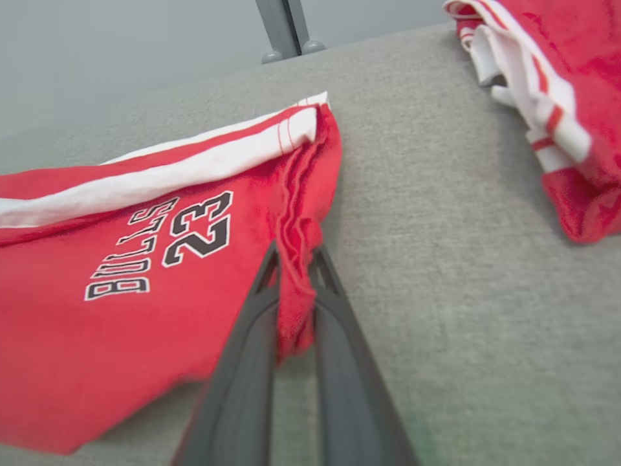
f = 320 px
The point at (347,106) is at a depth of 18.2 centimeters.
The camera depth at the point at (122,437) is 10.4 centimeters.
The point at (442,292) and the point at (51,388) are 13.7 centimeters apart.
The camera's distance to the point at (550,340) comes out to 9.3 centimeters.
